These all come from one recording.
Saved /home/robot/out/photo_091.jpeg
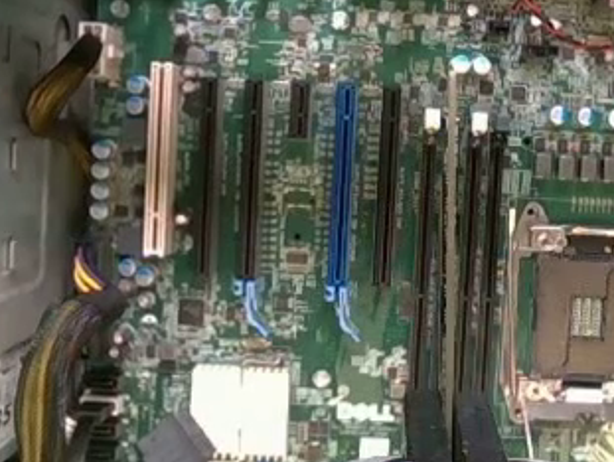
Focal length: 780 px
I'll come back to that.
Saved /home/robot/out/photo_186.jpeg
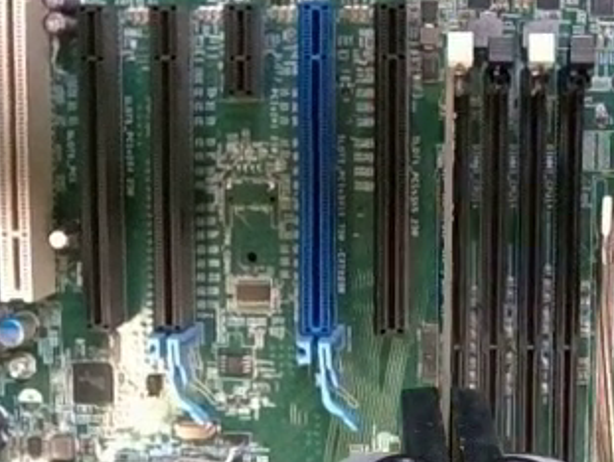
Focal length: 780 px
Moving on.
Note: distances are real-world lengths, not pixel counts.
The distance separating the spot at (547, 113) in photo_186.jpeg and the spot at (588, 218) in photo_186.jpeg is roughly 3.1 cm.
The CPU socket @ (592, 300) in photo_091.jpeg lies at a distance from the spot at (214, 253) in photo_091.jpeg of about 17.4 cm.
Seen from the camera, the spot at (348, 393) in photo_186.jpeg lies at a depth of 22.4 cm.
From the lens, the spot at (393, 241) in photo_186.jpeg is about 21.3 cm away.
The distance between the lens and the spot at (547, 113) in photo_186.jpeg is 20.3 cm.
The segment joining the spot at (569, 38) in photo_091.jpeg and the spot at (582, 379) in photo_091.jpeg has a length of 15.6 cm.
